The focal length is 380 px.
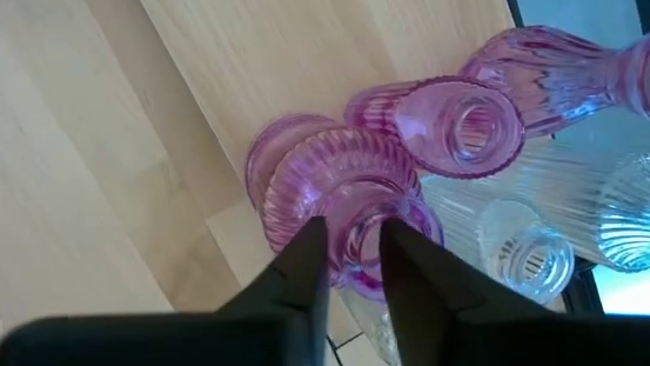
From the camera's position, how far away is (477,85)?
0.170 metres

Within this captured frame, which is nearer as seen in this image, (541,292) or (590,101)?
(590,101)

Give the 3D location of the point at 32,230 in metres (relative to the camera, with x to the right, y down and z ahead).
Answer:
(-0.180, 0.029, 0.228)

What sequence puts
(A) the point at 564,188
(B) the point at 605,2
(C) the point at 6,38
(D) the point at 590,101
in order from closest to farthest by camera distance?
(D) the point at 590,101, (A) the point at 564,188, (C) the point at 6,38, (B) the point at 605,2

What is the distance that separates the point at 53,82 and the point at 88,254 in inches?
4.24

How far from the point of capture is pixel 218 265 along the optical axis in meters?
0.263

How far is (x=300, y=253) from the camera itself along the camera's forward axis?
81 mm

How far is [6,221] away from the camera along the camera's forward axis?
22.4 cm

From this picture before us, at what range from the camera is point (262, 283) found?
0.224 feet

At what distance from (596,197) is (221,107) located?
0.185m

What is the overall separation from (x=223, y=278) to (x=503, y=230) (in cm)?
18.0

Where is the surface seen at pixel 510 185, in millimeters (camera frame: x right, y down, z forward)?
(97, 1, 204)

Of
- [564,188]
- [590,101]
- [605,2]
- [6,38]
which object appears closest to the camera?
[590,101]

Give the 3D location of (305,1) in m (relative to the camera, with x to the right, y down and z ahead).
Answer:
(-0.011, -0.099, 0.206)

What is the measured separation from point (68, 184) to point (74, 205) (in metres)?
0.014

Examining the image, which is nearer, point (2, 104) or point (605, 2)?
point (2, 104)

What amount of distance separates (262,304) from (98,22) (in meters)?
0.231

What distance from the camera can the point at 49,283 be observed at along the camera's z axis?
0.236m

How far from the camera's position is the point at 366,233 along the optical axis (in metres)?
0.107

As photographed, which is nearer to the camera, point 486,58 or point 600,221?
point 600,221

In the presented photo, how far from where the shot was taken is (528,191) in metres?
0.195

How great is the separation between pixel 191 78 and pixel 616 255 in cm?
22.0

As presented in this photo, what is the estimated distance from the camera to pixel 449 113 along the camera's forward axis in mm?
165
